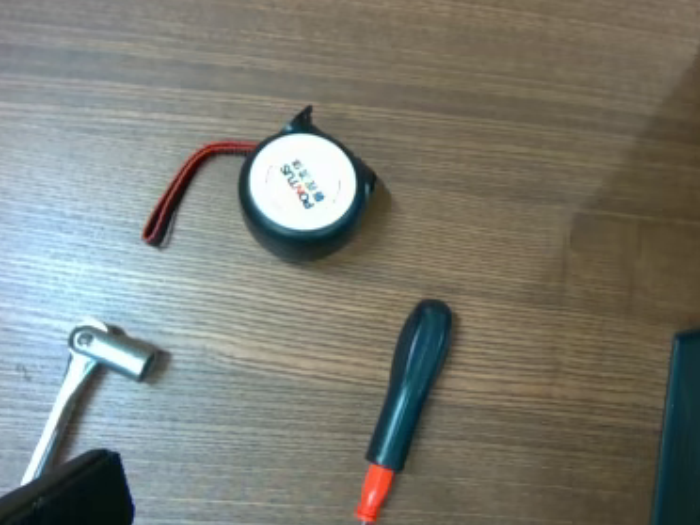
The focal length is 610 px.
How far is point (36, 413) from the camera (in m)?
0.258
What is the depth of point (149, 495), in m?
0.257
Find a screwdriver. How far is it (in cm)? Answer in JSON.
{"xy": [424, 343], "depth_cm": 26.8}
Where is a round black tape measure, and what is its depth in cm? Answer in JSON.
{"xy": [305, 185], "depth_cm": 25.7}
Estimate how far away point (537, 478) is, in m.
0.282
